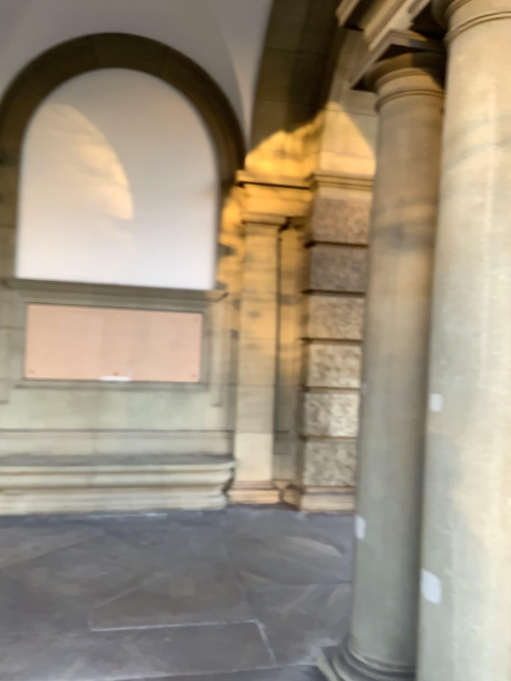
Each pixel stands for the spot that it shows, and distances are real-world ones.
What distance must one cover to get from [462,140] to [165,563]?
354 centimetres

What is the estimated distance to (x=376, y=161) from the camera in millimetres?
2883

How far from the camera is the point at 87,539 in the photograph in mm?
4765

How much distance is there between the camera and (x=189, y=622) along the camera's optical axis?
3440mm

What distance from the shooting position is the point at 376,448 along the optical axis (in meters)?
2.74

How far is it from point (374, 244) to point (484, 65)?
3.08 feet

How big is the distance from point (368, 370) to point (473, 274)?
2.84ft

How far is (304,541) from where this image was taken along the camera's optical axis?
4955 mm

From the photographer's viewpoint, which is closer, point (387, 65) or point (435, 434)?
point (435, 434)

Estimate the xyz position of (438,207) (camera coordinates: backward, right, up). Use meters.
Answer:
(-2.18, 0.69, 0.50)

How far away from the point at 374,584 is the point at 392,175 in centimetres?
194

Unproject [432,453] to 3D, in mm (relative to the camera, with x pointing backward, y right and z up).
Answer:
(-2134, 654, -417)

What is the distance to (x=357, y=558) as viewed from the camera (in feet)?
9.10

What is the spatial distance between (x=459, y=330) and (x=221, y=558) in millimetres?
3097

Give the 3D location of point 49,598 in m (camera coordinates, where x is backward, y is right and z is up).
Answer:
(-3.68, -1.30, -1.64)

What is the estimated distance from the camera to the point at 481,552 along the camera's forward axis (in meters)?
2.02

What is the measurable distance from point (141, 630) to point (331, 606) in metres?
1.20

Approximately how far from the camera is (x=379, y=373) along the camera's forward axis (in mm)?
2744

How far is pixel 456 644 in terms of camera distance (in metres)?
2.04
